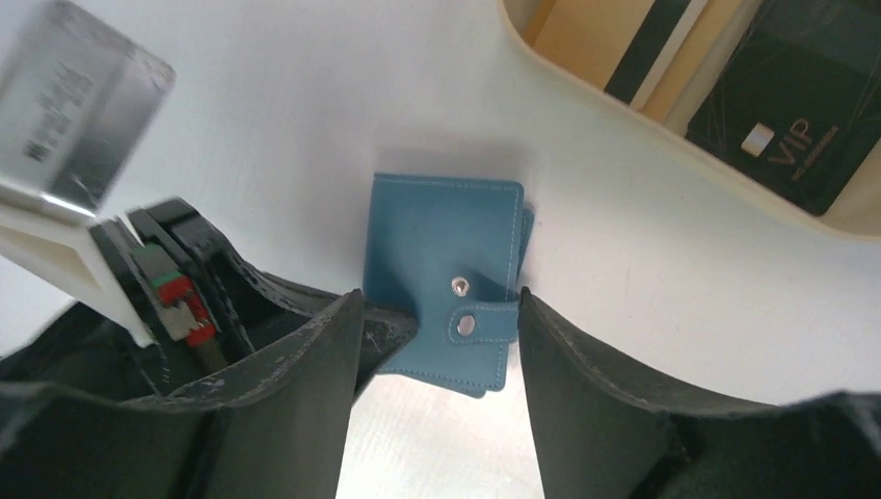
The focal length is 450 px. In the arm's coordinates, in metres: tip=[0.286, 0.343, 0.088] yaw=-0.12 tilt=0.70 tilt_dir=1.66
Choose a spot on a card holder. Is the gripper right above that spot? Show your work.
Card holder: pixel (451, 224)
Where the gripper would land: (464, 256)
Error right in the picture: about -0.007 m
Error up in the picture: about 0.015 m
Picture right, in the arm's axes = (cos(yaw), sin(yaw)) = (cos(-0.12), sin(-0.12)) = (0.993, -0.120)
Picture up, in the arm's axes = (-sin(yaw), cos(yaw)) = (0.120, 0.993)
Move = error right * picture right + error up * picture up = -0.007 * (0.993, -0.120) + 0.015 * (0.120, 0.993) = (-0.005, 0.016) m
Target = tip + move = (0.286, 0.343) + (-0.005, 0.016) = (0.281, 0.359) m
Length of the move = sqrt((-0.005)^2 + 0.016^2) = 0.017 m
Lined up (within 0.02 m)? 0.017 < 0.02, so yes
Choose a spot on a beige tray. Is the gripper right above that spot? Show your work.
Beige tray: pixel (852, 218)
Where the gripper would land: (464, 256)
Error right in the picture: about 0.157 m
Error up in the picture: about 0.022 m
Picture right, in the arm's axes = (cos(yaw), sin(yaw)) = (cos(-0.12), sin(-0.12)) = (0.993, -0.120)
Picture up, in the arm's axes = (-sin(yaw), cos(yaw)) = (0.120, 0.993)
Move = error right * picture right + error up * picture up = 0.157 * (0.993, -0.120) + 0.022 * (0.120, 0.993) = (0.159, 0.003) m
Target = tip + move = (0.286, 0.343) + (0.159, 0.003) = (0.445, 0.346) m
Length of the move = sqrt(0.159^2 + 0.003^2) = 0.159 m
Lined up (within 0.02 m)? 0.159 >= 0.02, so no
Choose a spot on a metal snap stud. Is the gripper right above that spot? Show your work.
Metal snap stud: pixel (466, 326)
Where the gripper would land: (464, 256)
Error right in the picture: about 0.001 m
Error up in the picture: about -0.034 m
Picture right, in the arm's axes = (cos(yaw), sin(yaw)) = (cos(-0.12), sin(-0.12)) = (0.993, -0.120)
Picture up, in the arm's axes = (-sin(yaw), cos(yaw)) = (0.120, 0.993)
Move = error right * picture right + error up * picture up = 0.001 * (0.993, -0.120) + (-0.034) * (0.120, 0.993) = (-0.003, -0.034) m
Target = tip + move = (0.286, 0.343) + (-0.003, -0.034) = (0.283, 0.309) m
Length of the move = sqrt((-0.003)^2 + (-0.034)^2) = 0.034 m
Lined up (within 0.02 m)? 0.034 >= 0.02, so no
